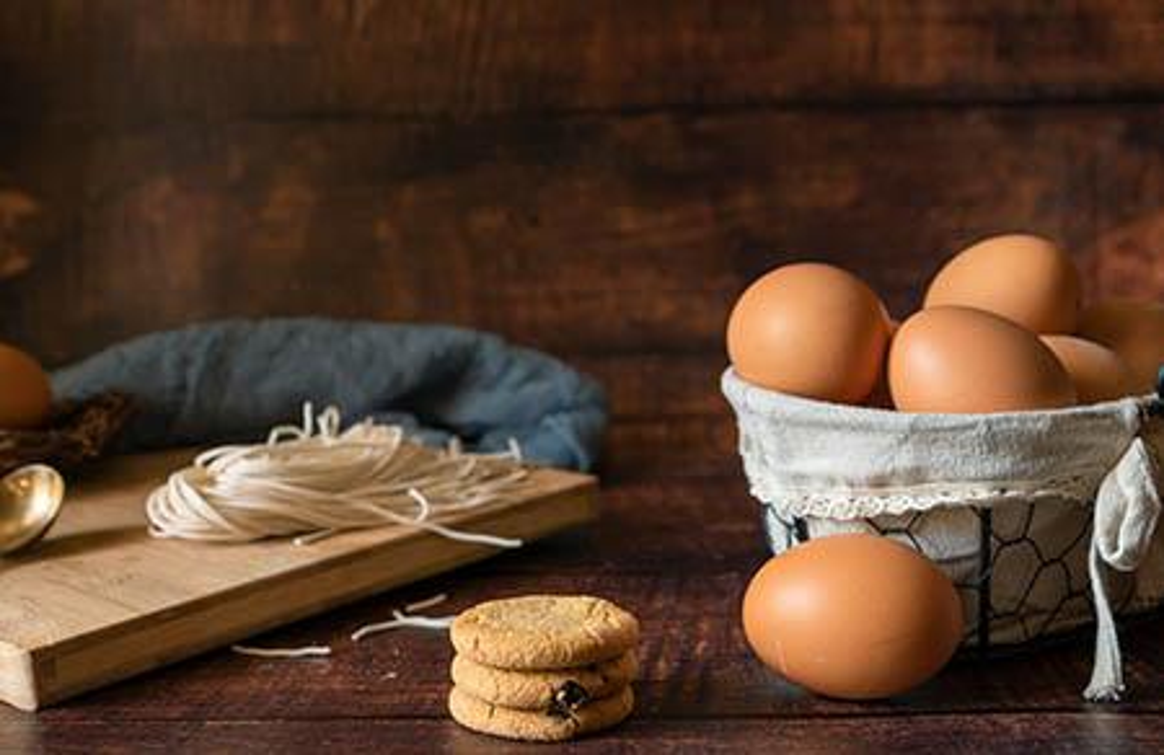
In this image, is the surface at x=125, y=138 over 2000 mm away from the camera?

No.

What's the camera's distance to the wire basket @ x=997, y=549 (millimeters)?

Around 786 mm.

Could you check if the brown egg @ x=852, y=616 is closer to the camera than 360 mm?

No.

Give me the range from the camera to the round cookie @ x=544, y=632. Report lengths in millimeters.

Around 745 mm.

The blue cloth napkin @ x=353, y=381 is how far from the camera (millimeters)?

Around 1088 mm.

